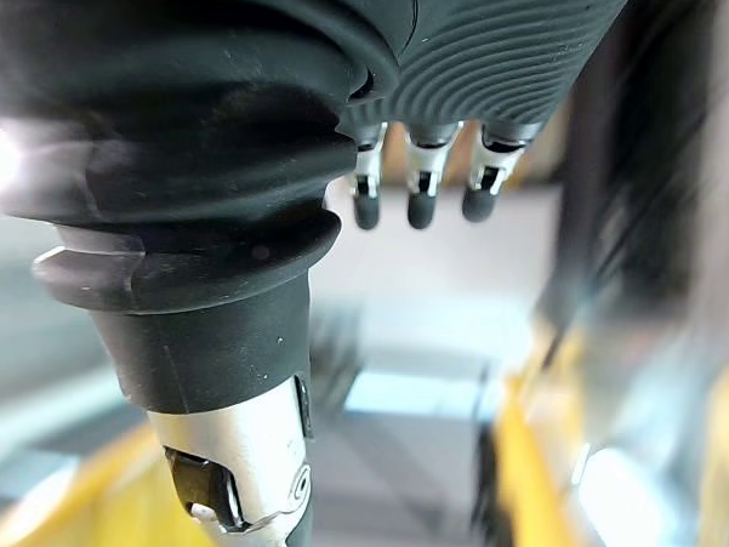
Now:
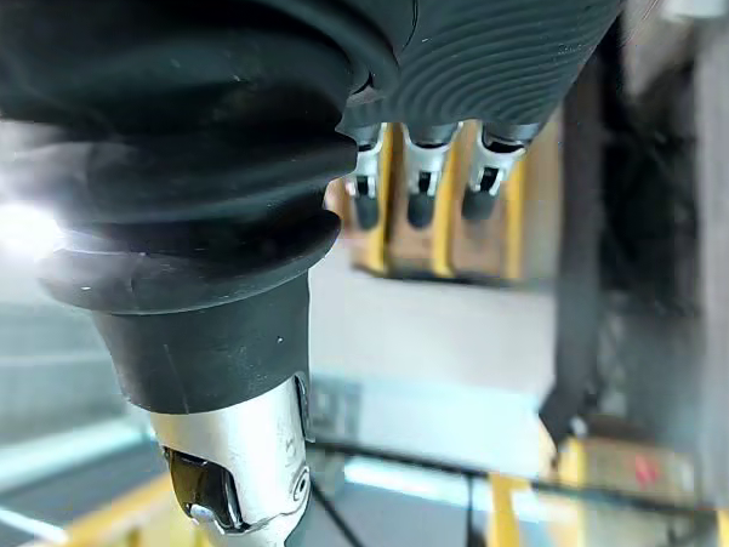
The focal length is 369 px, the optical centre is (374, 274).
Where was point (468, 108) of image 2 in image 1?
on the gripper
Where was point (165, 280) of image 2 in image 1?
on the gripper
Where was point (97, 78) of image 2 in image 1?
on the gripper
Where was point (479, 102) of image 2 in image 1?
on the gripper
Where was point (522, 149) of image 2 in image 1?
on the gripper
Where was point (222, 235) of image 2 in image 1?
on the gripper
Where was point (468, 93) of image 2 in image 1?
on the gripper
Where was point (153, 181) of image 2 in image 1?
on the gripper
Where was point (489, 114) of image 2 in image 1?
on the gripper
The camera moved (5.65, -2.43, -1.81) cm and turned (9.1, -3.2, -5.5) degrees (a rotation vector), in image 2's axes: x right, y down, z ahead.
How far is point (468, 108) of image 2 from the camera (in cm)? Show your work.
In image 1: it moves with the camera, so can't triangulate
Depth by eye ~ 8.2 cm
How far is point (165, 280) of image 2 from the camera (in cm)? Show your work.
In image 1: it moves with the camera, so can't triangulate
Depth by eye ~ 5.2 cm
